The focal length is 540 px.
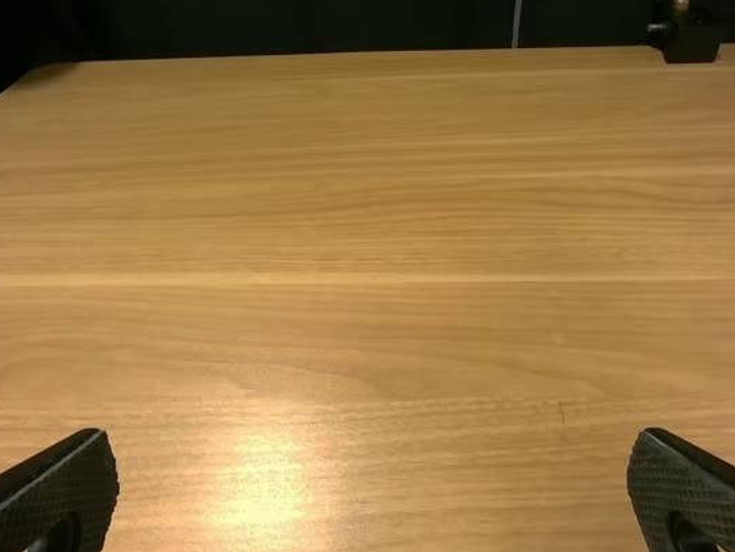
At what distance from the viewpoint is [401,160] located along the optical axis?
408 mm

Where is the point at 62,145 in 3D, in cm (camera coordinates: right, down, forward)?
(-25.9, -11.1, 45.3)

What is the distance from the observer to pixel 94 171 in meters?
0.420

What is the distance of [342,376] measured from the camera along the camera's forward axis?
10.35 inches

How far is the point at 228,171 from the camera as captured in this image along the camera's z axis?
1.340 feet

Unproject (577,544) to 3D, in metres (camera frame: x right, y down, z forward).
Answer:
(0.078, 0.100, 0.200)

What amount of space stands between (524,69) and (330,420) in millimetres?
418

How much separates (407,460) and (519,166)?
24.8 centimetres

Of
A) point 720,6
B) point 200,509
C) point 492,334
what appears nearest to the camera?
point 200,509

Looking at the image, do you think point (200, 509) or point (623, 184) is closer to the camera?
point (200, 509)

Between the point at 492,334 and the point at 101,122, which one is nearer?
the point at 492,334

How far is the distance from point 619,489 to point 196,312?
22.4 cm

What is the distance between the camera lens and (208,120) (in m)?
0.473

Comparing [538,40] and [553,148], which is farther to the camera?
[538,40]

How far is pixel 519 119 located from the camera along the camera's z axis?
17.63 inches

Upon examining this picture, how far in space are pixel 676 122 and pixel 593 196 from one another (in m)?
0.139

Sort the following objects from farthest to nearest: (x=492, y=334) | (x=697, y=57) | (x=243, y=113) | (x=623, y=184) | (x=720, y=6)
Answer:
(x=720, y=6), (x=697, y=57), (x=243, y=113), (x=623, y=184), (x=492, y=334)

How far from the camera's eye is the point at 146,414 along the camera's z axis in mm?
252

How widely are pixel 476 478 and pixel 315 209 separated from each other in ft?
0.691

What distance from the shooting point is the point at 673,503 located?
7.1 cm

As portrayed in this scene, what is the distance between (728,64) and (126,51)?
0.645 meters

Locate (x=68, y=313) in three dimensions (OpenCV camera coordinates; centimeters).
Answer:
(-17.1, 2.2, 30.4)

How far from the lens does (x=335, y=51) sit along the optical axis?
1.989ft
